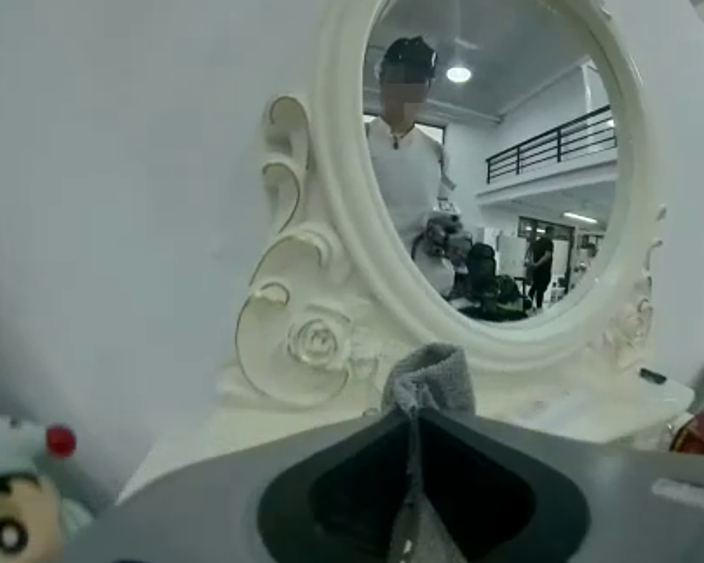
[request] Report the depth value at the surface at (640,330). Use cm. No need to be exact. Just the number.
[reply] 30
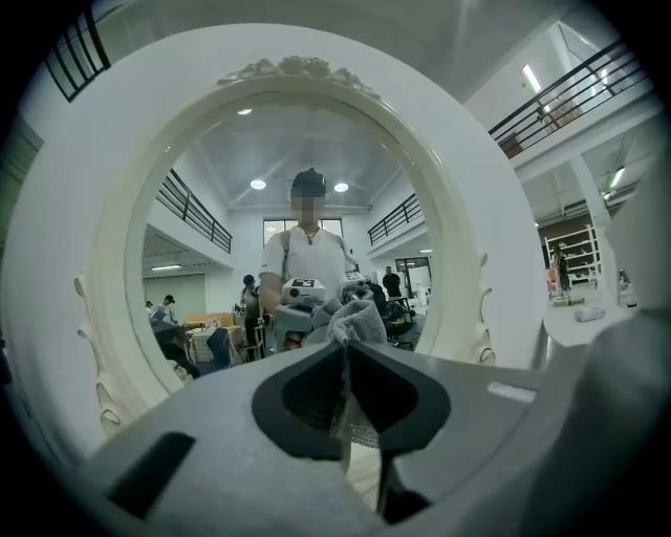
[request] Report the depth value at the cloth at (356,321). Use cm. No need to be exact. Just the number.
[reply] 11
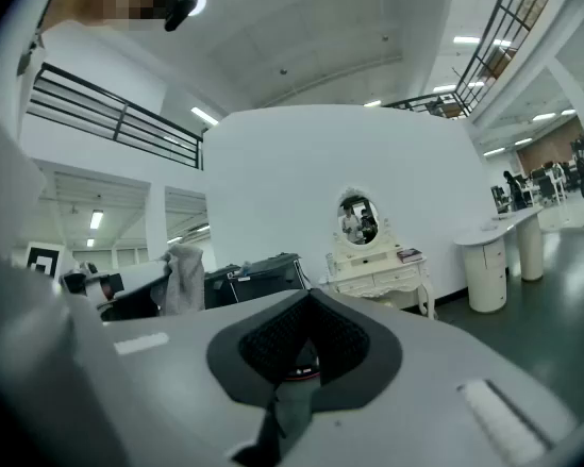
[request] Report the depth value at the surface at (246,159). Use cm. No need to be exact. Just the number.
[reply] 225
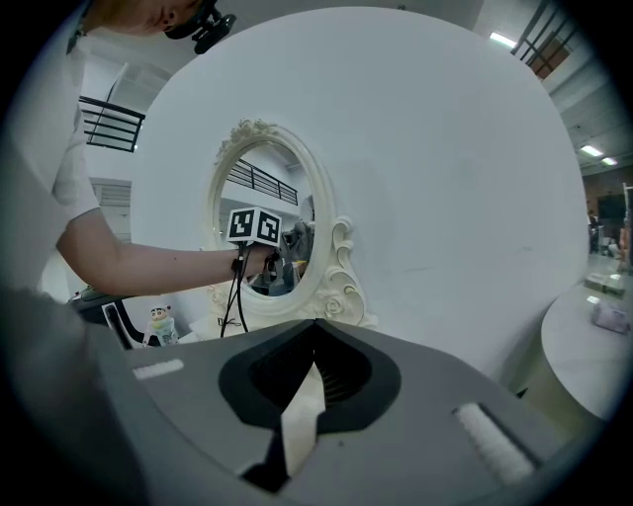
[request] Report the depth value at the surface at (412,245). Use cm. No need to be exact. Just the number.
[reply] 34
